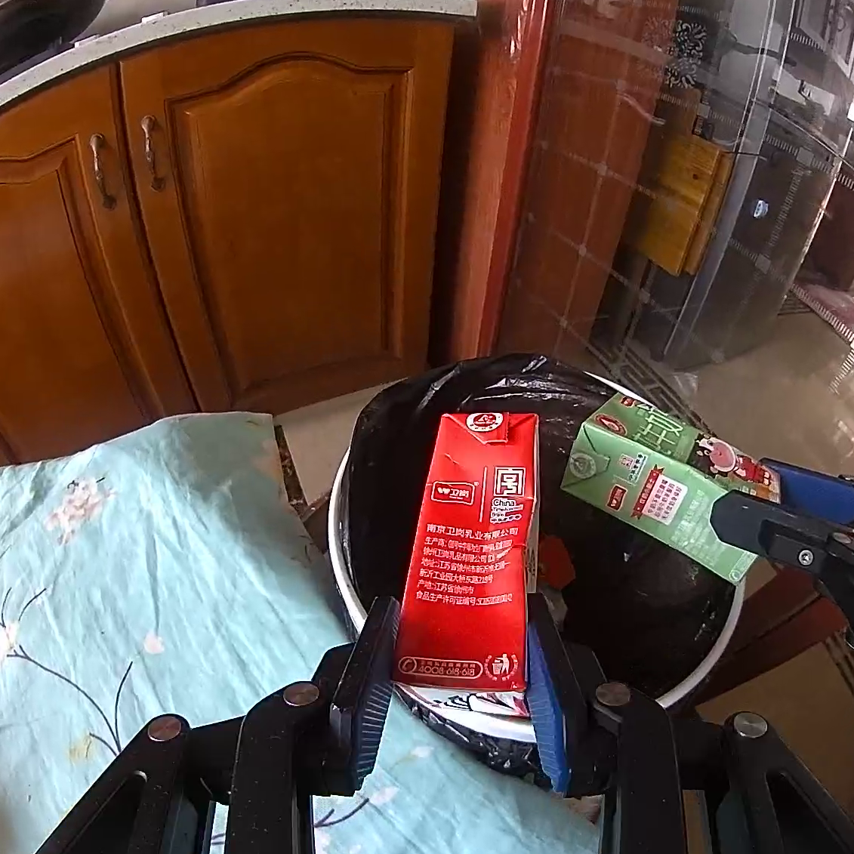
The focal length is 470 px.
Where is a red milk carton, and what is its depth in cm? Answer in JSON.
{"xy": [479, 544], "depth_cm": 11.6}
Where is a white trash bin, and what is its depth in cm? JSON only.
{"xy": [719, 650], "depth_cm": 16.7}
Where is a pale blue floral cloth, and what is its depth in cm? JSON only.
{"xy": [102, 599], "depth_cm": 18.4}
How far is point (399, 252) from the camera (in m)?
0.692
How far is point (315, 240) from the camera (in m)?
0.611
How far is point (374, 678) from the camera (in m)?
0.088
